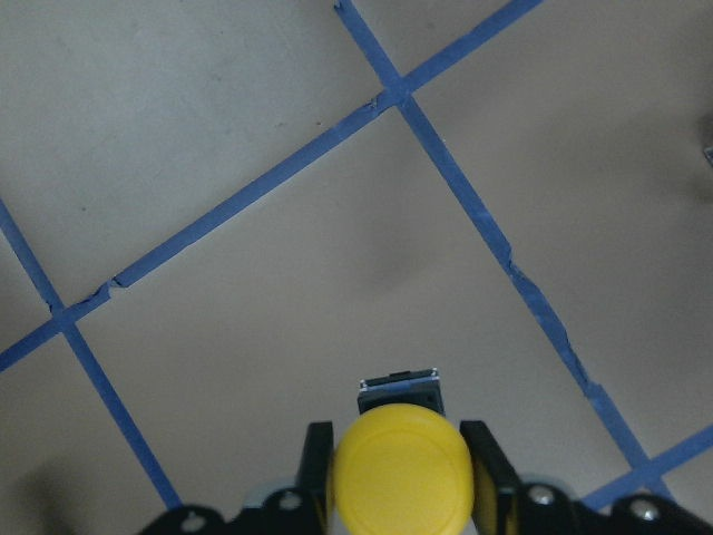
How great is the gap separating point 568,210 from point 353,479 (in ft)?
0.63

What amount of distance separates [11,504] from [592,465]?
34.9 centimetres

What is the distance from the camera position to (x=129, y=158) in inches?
12.03

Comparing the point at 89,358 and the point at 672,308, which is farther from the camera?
the point at 89,358

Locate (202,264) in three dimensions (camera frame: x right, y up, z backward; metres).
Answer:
(-0.091, 0.002, -0.301)

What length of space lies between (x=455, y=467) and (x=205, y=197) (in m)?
0.22

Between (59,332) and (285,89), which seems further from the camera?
(59,332)

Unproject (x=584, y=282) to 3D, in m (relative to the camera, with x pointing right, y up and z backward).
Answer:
(0.117, -0.008, -0.269)

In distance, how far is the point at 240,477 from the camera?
30.1 cm

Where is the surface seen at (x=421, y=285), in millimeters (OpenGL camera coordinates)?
(34, -10, -282)

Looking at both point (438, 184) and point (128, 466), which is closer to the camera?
point (438, 184)

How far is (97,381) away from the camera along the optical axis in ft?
1.03

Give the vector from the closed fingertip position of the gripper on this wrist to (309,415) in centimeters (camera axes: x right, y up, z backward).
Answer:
(-4.0, -2.6, -13.4)

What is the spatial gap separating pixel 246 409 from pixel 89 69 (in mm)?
222

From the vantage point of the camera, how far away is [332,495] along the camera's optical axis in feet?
0.47

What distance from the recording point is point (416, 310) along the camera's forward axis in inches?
11.14

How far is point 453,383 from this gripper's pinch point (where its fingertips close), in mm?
127

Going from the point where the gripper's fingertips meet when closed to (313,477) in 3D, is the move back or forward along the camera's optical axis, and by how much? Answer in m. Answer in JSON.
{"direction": "back", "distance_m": 0.035}

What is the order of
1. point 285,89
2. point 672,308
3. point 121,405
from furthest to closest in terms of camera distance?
point 121,405
point 285,89
point 672,308

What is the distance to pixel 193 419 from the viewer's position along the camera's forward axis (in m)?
0.30

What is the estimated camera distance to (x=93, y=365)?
313 millimetres

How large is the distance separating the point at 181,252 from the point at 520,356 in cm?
20.0

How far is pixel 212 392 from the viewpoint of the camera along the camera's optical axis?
0.992 ft

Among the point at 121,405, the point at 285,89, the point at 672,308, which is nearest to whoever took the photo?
the point at 672,308

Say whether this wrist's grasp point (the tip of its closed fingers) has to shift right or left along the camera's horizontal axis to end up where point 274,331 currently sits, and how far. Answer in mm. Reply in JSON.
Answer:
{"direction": "left", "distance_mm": 60}

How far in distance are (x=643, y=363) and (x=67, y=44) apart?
0.37m

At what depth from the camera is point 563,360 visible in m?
0.27
